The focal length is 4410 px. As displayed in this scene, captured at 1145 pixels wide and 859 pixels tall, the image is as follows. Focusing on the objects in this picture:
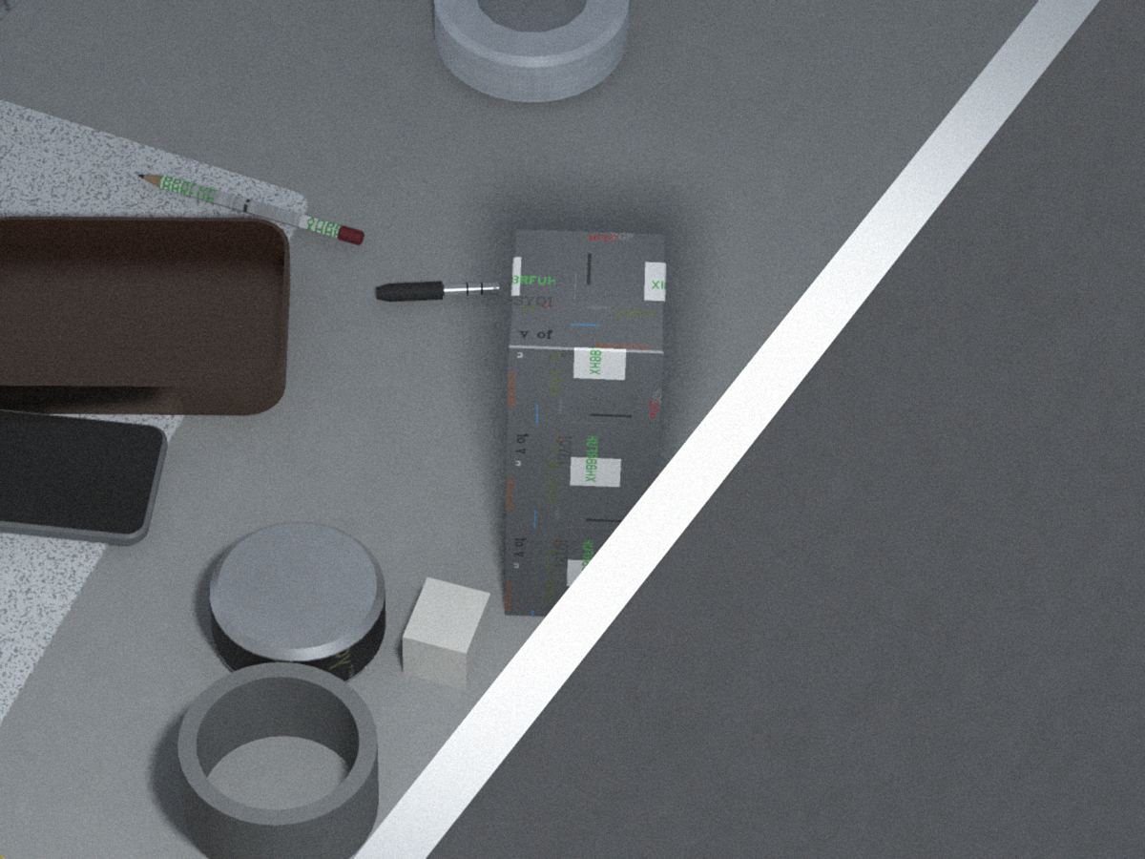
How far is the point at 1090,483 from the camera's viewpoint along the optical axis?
6.831 feet

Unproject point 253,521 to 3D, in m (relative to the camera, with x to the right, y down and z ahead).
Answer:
(-0.159, 0.046, 2.200)

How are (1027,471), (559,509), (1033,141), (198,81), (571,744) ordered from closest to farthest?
(571,744), (1033,141), (1027,471), (559,509), (198,81)

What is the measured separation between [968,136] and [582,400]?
39.3cm

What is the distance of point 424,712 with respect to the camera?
2.128 meters

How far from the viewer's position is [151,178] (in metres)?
2.336

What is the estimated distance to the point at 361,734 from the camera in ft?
6.757

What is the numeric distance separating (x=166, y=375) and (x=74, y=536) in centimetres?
11.3

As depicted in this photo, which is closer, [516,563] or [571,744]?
[571,744]

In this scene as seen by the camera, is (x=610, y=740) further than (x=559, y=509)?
No

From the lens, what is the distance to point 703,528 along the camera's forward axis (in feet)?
5.187

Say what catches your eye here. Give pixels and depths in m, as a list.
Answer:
- can (299,599): 2.125 m

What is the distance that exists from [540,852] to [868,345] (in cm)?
23.6

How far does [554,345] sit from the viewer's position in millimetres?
2010

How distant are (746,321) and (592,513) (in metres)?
0.228

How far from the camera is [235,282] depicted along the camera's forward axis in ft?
7.526

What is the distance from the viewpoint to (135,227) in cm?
229.8

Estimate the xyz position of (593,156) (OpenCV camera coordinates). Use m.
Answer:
(0.011, -0.146, 2.364)
